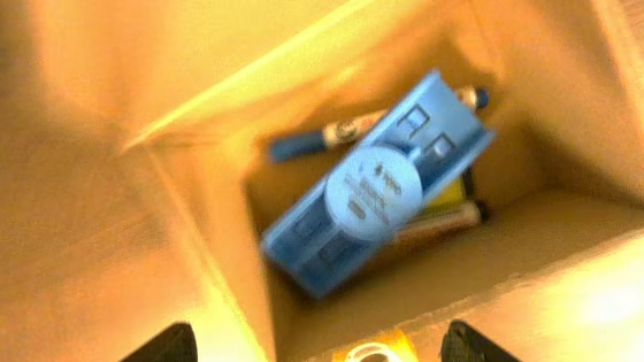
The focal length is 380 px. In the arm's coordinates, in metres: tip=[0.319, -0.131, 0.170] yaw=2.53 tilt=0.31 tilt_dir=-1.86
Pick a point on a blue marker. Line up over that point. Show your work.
Blue marker: pixel (340, 132)
Spot straight below the gripper: (343, 230)
Offset right in the picture ≈ -0.004 m
Offset up in the picture ≈ 0.057 m
Picture right, in the arm's axes = (cos(yaw), sin(yaw)) = (cos(2.53), sin(2.53)) = (-0.819, 0.574)
Picture up, in the arm's axes = (-sin(yaw), cos(yaw)) = (-0.574, -0.819)
Move = offset right × picture right + offset up × picture up = -0.004 × (-0.819, 0.574) + 0.057 × (-0.574, -0.819) = (-0.029, -0.049) m
New position = tip + move = (0.319, -0.131) + (-0.029, -0.049) = (0.290, -0.180) m
Distance to move = √((-0.029)² + (-0.049)²) = 0.057 m
Lined up before moving (within 0.02 m)? 0.057 ≥ 0.02, so no
